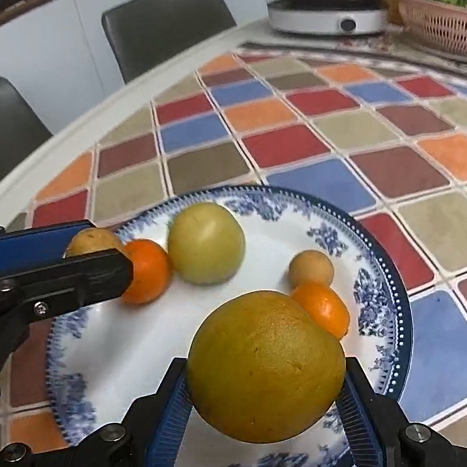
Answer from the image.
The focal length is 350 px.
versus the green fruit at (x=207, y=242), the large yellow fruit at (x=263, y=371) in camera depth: closer
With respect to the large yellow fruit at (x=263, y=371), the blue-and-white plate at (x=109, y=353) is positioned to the left in the frame.
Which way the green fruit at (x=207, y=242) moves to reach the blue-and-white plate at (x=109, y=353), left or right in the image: left.
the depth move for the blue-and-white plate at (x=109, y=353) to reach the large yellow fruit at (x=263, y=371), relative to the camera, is closer
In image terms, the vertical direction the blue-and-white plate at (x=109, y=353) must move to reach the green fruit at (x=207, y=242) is up.
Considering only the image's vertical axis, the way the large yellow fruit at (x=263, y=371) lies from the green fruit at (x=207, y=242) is down.
